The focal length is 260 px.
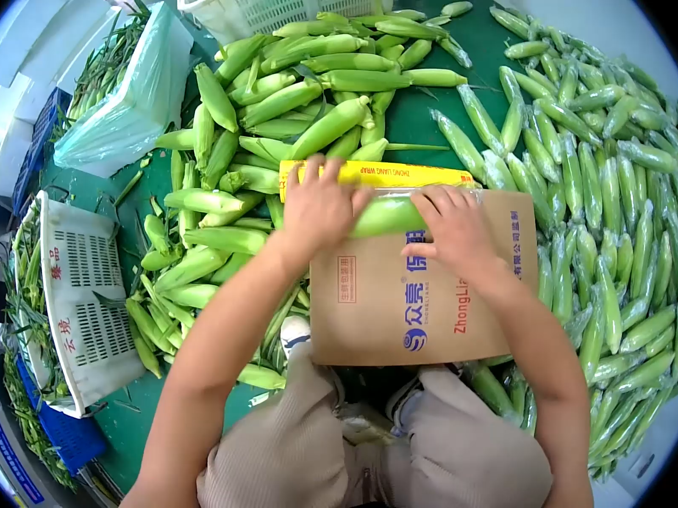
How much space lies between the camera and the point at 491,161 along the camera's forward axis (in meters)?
0.551

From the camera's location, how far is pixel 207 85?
48.5 centimetres

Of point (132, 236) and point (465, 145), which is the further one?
point (132, 236)

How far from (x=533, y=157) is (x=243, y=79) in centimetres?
81.4

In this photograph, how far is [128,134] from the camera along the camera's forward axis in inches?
21.27

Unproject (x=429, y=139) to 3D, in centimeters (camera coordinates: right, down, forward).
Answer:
(25.0, -31.1, 63.0)

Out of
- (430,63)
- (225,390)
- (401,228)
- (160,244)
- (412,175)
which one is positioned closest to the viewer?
(225,390)

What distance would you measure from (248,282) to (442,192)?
27.8 centimetres

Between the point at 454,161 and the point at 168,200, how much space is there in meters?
0.757

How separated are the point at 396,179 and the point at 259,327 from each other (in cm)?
36.9

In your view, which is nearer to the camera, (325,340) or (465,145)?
(325,340)

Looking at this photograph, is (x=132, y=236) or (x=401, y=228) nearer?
(x=401, y=228)

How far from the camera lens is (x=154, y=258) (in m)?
0.614

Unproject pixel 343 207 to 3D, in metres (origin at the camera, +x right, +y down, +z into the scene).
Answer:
(0.007, -0.061, 0.339)

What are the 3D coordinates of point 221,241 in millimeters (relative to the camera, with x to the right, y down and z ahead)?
(-263, -29, 543)

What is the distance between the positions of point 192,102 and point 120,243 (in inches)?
22.90

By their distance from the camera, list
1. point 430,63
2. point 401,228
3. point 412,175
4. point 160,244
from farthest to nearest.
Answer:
1. point 430,63
2. point 160,244
3. point 412,175
4. point 401,228

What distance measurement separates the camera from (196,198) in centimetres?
50.8

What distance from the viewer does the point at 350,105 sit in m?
0.509

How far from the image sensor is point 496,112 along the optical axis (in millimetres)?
617

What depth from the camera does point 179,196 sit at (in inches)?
20.55

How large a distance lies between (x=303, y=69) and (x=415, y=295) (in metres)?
0.516

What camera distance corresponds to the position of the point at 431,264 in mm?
412
